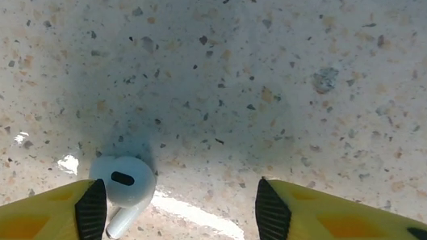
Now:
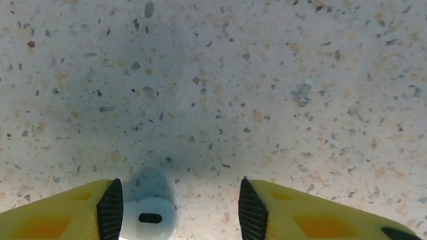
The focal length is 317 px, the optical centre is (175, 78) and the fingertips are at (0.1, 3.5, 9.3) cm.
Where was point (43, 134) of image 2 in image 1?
[30, 68]
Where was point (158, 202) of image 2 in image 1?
[138, 164]
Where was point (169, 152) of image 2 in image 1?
[159, 113]
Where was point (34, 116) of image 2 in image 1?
[22, 47]
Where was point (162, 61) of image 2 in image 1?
[169, 11]
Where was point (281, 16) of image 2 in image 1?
out of view
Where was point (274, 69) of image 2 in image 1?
[297, 44]
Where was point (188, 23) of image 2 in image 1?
out of view
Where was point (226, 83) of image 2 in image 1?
[237, 50]
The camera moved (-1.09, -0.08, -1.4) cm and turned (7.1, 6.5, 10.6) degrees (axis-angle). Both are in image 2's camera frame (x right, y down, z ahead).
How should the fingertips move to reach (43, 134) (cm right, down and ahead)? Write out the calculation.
Same point in image 1: (30, 68)
Lens distortion: small
Without the rotation = (30, 68) rotated by (-7.1, -6.5, -10.6) degrees = (-13, 140)
Disparity in x = -13 - 43 = -56 px
Pixels from centre = -13 - 175 = -188 px
Depth = (focal length * move right - pixels from centre * move ahead) / disparity = (317 * (-1.09) - (-188) * (-1.4)) / (-56) = (-345.53 - 263.2) / (-56) = -608.73 / (-56) = 10.9 cm
Right of the camera = (x - centre x) * depth / focal length = (43 - 175) * 10.9 / 317 = -4.5 cm
Down from the camera = (y - centre y) * depth / focal length = (134 - 78) * 10.9 / 317 = 1.9 cm
Offset = (right, down, depth) - fingertips = (-4.5, 1.9, 10.9) - (0.1, 3.5, 9.3) = (-4.6, -1.6, 1.6) cm
Would the fingertips close on that exact spot? no
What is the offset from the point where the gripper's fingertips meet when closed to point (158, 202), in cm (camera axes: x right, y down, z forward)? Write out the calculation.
Same point in image 1: (138, 164)
Lens distortion: small
Without the rotation = (138, 164) rotated by (-7.1, -6.5, -10.6) degrees = (120, 219)
Disparity in x = 120 - 158 = -38 px
Pixels from centre = 120 - 175 = -55 px
Depth = (focal length * move right - pixels from centre * move ahead) / disparity = (317 * (-1.09) - (-55) * (-1.4)) / (-38) = (-345.53 - 77) / (-38) = -422.53 / (-38) = 11.1 cm
Right of the camera = (x - centre x) * depth / focal length = (158 - 175) * 11.1 / 317 = -0.6 cm
Down from the camera = (y - centre y) * depth / focal length = (202 - 78) * 11.1 / 317 = 4.3 cm
Offset = (right, down, depth) - fingertips = (-0.6, 4.3, 11.1) - (0.1, 3.5, 9.3) = (-0.7, 0.8, 1.8) cm
Would the fingertips close on that exact spot? maybe
